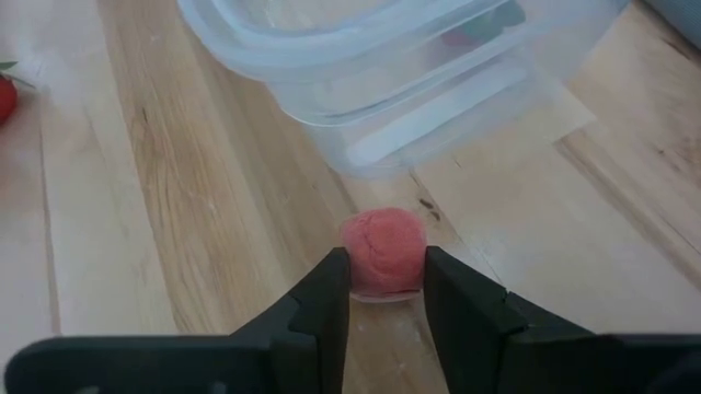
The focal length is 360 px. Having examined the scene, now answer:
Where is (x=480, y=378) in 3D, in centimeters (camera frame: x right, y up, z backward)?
(2.4, -3.4, -6.7)

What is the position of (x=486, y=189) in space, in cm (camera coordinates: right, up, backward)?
(4.9, 0.3, -13.0)

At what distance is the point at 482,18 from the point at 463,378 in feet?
0.490

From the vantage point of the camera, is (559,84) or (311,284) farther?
(559,84)

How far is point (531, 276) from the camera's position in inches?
4.56

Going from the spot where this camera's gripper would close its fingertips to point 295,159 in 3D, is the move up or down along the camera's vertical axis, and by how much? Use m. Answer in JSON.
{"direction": "up", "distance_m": 0.035}

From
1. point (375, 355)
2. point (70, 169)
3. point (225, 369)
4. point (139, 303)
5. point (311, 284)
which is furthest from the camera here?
point (70, 169)

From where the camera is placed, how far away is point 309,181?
14.4cm

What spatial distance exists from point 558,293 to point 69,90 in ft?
0.816

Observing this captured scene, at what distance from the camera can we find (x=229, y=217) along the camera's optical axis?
143 mm

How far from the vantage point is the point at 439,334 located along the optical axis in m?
0.088

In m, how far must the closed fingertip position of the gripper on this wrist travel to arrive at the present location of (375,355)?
0.032

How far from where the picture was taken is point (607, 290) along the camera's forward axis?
111 millimetres

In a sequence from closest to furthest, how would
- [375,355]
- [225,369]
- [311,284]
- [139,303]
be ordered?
[225,369] < [311,284] < [375,355] < [139,303]

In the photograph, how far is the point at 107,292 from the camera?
13.9cm

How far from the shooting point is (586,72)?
142 mm

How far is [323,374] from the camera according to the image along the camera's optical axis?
0.061 m

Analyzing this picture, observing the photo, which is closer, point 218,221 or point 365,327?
point 365,327

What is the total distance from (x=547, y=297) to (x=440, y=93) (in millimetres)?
86

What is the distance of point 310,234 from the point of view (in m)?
0.135

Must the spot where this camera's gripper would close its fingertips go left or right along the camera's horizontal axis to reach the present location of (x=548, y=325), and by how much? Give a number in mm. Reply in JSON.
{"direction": "right", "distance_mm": 23}

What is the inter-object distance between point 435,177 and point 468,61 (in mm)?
55

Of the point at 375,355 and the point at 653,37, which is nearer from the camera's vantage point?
the point at 375,355

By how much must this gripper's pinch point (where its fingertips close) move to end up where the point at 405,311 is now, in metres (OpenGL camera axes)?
(0.007, -0.019, -0.009)

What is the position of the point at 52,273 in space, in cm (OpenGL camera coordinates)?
(-12.5, -3.1, -14.7)

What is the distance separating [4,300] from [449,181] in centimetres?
18.6
